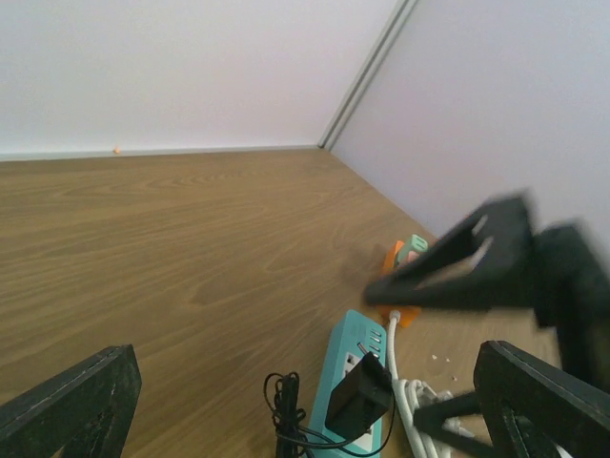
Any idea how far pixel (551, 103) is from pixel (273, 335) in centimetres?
64.5

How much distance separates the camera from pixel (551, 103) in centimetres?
65.7

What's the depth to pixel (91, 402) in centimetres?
7.8

